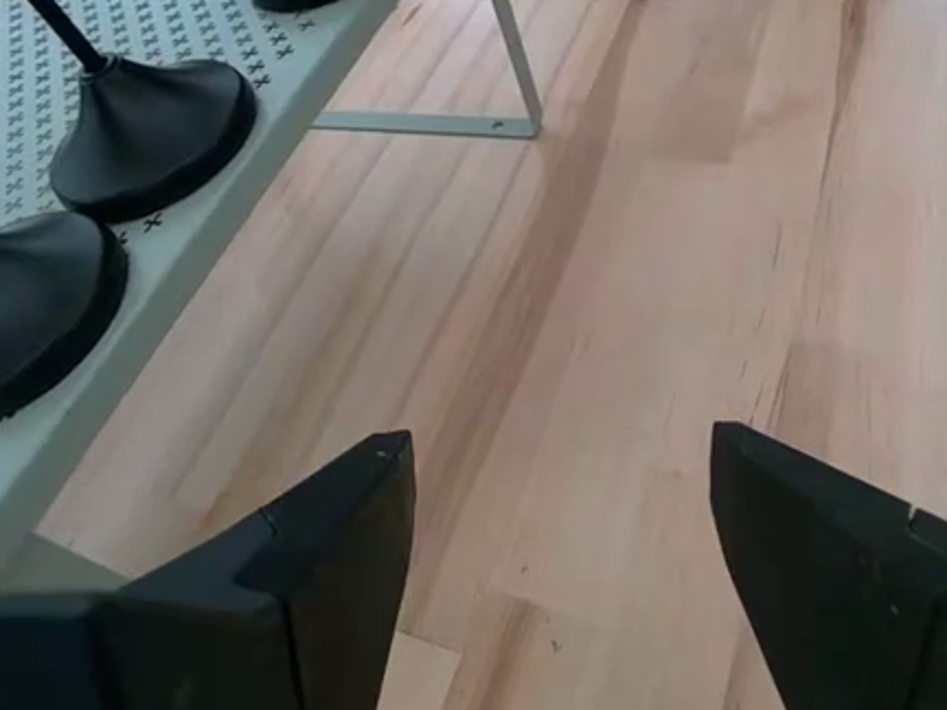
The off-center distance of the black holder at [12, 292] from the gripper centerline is 13.2 cm to the left.
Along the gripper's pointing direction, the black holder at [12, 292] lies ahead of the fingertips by 7.0 cm.
